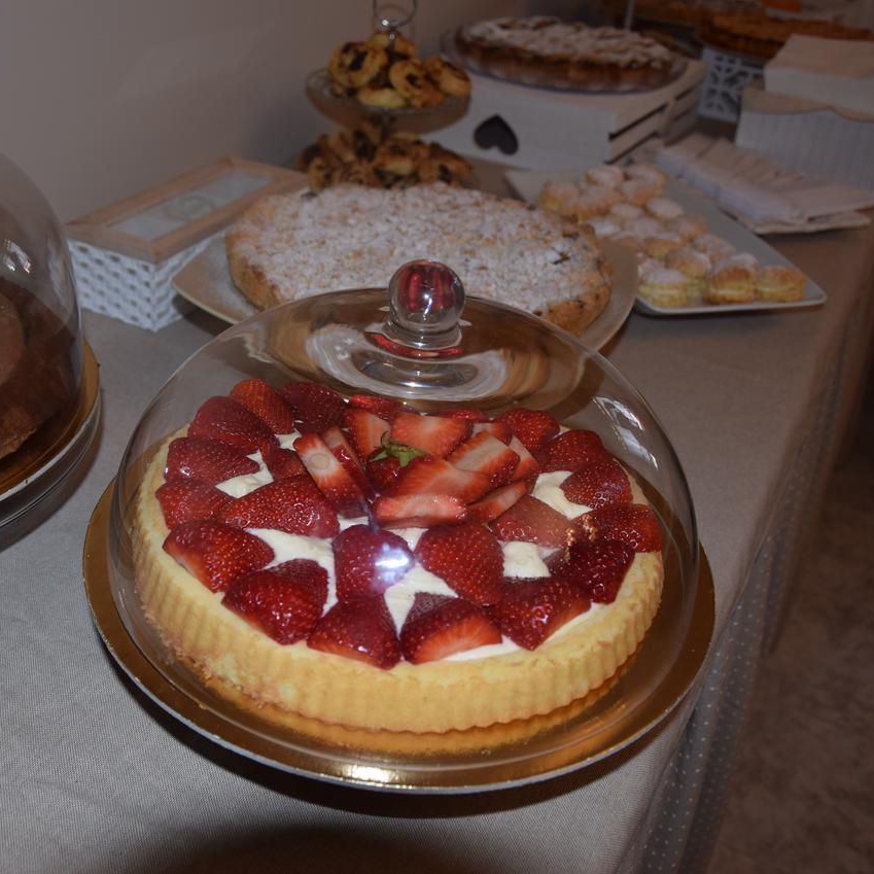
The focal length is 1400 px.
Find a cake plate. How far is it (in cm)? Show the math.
Location: (424, 752)
Edges: (125, 672), (672, 709)
Span in the image = √((672 - 125)² + (709 - 672)²) = 548 px
Real span ≈ 26.6 cm
Depth = focal length · real span / span in the image = 1400 · 26.6 / 548 = 68.0 cm
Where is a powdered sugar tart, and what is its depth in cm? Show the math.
Location: (423, 231)
Edges: (229, 234), (607, 268)
Span in the image = √((607 - 229)² + (268 - 234)²) = 380 px
Real span ≈ 29.9 cm
Depth = focal length · real span / span in the image = 1400 · 29.9 / 380 = 110.2 cm
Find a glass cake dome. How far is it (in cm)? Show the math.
Location: (417, 377)
Edges: (116, 483), (696, 557)
Span in the image = √((696 - 116)² + (557 - 483)²) = 585 px
Real span ≈ 32.0 cm
Depth = focal length · real span / span in the image = 1400 · 32.0 / 585 = 76.6 cm
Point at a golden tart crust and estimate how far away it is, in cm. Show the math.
Location: (398, 684)
Edges: (153, 624), (612, 675)
Span in the image = √((612 - 153)² + (675 - 624)²) = 462 px
Real span ≈ 22.5 cm
Depth = focal length · real span / span in the image = 1400 · 22.5 / 462 = 68.2 cm
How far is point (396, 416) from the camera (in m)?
0.75
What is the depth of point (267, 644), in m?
0.68
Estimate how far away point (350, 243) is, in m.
1.10
